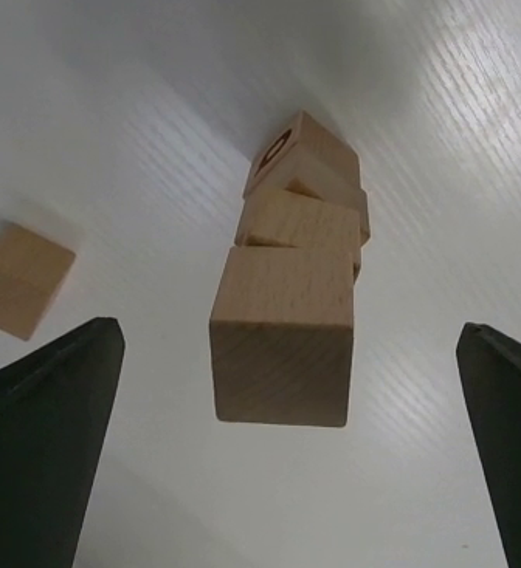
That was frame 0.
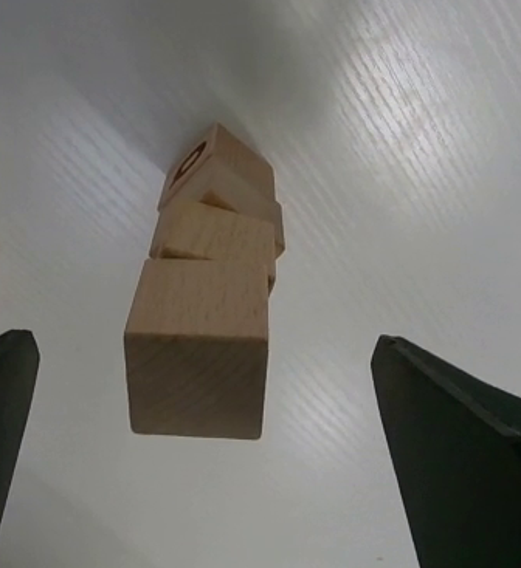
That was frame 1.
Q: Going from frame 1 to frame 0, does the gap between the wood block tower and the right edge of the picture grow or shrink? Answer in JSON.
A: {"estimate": "shrink"}
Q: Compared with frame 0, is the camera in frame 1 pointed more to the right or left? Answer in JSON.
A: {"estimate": "right"}
